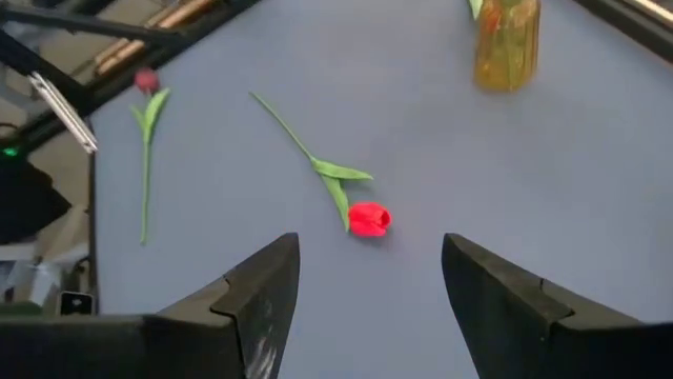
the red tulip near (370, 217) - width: 4.3 centimetres
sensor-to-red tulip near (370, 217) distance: 33.8 centimetres
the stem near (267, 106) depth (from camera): 50.5 centimetres
